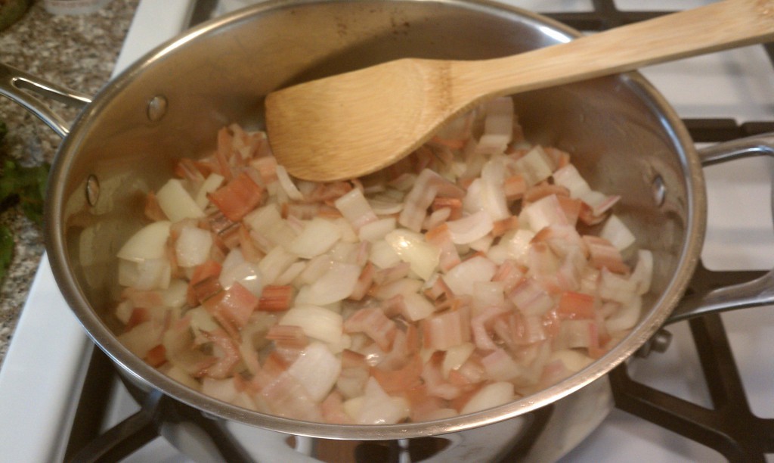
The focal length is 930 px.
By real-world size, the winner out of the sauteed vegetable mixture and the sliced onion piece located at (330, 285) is the sauteed vegetable mixture.
